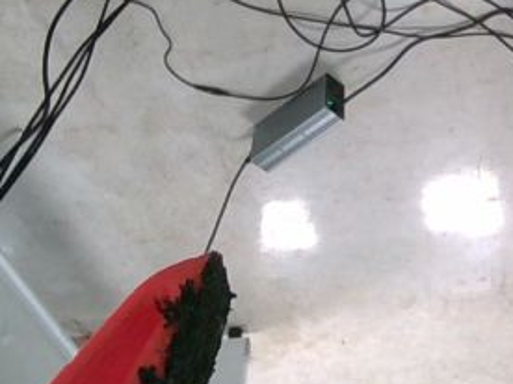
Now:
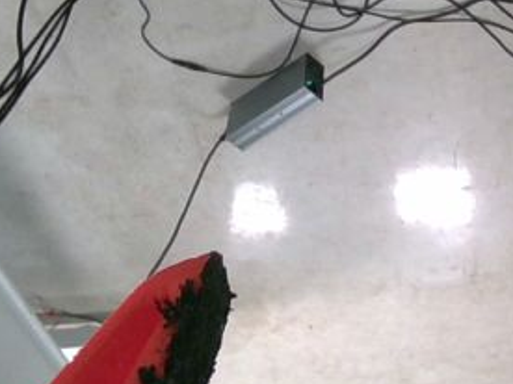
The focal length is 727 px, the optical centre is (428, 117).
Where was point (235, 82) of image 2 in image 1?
[257, 105]
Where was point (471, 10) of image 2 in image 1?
[487, 24]
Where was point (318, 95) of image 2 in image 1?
[340, 114]
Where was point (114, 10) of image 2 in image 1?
[137, 40]
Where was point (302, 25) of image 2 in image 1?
[320, 46]
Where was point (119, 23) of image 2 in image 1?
[143, 52]
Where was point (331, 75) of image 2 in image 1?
[352, 94]
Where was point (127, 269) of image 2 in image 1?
hidden
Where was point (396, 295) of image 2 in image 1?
[427, 308]
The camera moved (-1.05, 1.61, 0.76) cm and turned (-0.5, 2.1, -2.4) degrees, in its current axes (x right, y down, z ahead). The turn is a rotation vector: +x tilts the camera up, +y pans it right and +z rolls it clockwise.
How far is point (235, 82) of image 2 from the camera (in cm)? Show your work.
In image 1: (257, 105)
Lens distortion: small
Without the rotation = (257, 105) rotated by (0.5, -2.1, 2.4) degrees = (229, 91)
Parallax in y = 91 − 82 = 9 px, too small to triangulate
Depth by eye ≈ 143.2 cm
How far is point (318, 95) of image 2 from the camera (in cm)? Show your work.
In image 1: (340, 114)
Lens distortion: small
Without the rotation = (340, 114) rotated by (0.5, -2.1, 2.4) degrees = (313, 103)
Parallax in y = 103 − 95 = 8 px, too small to triangulate
Depth by eye ≈ 133.2 cm
